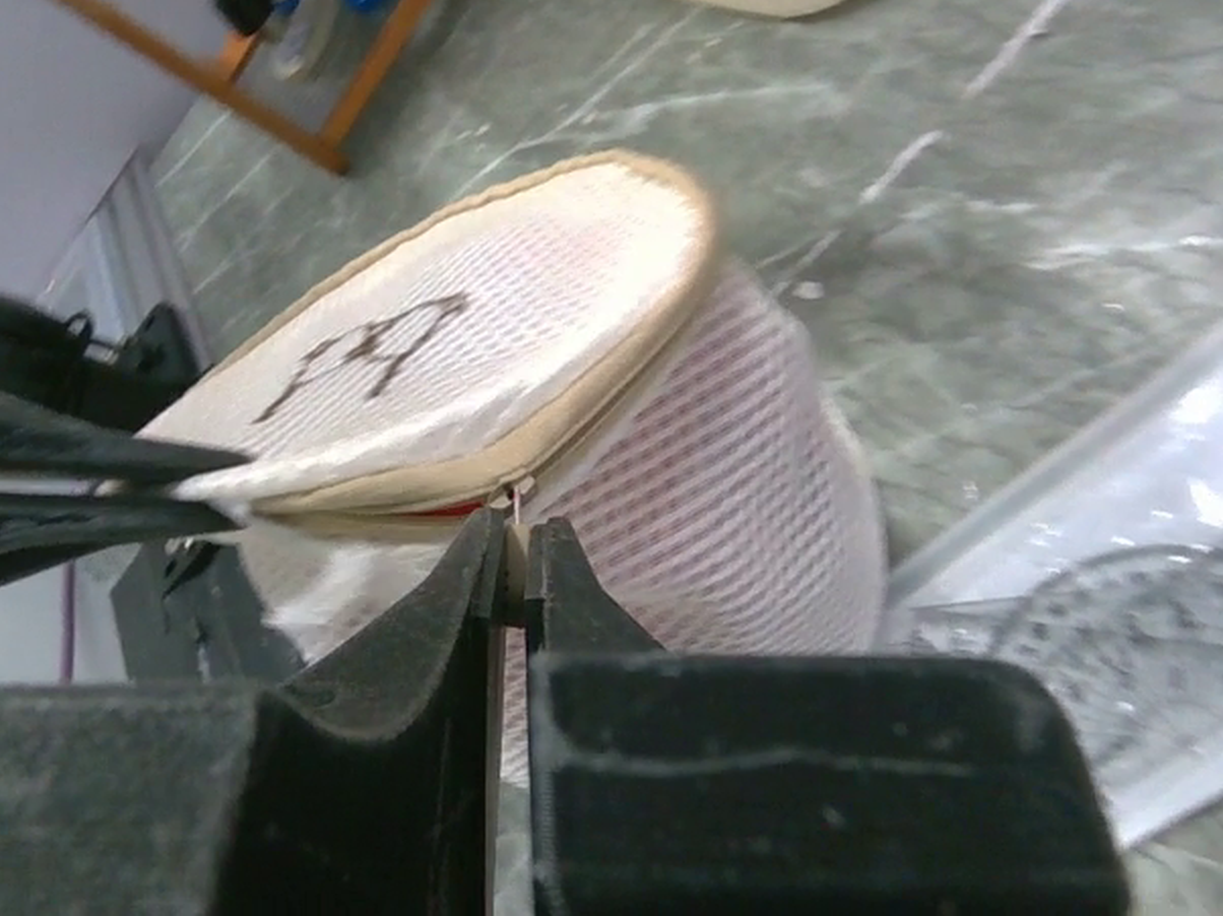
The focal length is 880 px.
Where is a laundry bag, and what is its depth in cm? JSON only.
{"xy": [547, 356], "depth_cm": 16.9}
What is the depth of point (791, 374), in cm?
19.5
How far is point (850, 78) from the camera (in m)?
0.308
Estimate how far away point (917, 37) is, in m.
0.297
